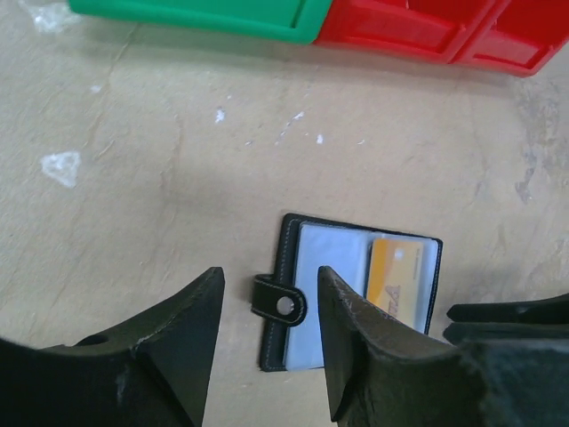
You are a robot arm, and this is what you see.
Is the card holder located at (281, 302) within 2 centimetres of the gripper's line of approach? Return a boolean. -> False
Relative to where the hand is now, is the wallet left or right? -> Right.
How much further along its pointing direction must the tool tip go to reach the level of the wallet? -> 6.6 centimetres.
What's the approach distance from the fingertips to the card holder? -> 1.4 centimetres.
